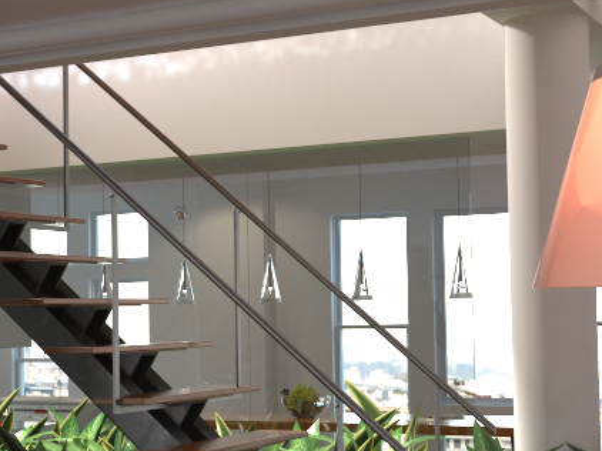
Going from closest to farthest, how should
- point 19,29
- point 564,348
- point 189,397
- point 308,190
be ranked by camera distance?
1. point 19,29
2. point 189,397
3. point 564,348
4. point 308,190

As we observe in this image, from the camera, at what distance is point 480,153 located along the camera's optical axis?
658cm

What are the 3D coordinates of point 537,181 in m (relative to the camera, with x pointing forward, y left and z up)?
(4.78, -0.89, 0.16)

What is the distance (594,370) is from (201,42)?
2.02 meters

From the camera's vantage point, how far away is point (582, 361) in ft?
15.5

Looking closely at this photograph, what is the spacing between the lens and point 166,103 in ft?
21.5

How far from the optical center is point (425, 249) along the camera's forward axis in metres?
6.01

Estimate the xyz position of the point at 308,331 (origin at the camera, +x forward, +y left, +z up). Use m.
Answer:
(6.27, -0.04, -0.53)

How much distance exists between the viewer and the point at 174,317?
6.63 meters

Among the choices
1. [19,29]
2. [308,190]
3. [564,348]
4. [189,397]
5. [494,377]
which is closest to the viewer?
[19,29]

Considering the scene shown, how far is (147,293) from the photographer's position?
672 centimetres

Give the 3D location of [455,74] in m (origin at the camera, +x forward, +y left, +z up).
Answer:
(5.83, -0.71, 0.69)

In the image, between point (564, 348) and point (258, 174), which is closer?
point (564, 348)

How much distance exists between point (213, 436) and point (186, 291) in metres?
2.20

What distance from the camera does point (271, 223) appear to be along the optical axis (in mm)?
6400

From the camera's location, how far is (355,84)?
606 centimetres

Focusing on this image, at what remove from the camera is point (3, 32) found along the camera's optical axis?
3944mm

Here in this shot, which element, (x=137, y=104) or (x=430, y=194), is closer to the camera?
(x=430, y=194)

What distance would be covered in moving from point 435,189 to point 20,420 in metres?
2.75

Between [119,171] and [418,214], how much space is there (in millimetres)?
1759

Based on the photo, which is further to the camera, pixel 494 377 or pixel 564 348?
pixel 494 377

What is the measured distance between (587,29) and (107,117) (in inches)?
111

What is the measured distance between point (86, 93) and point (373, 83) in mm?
1676
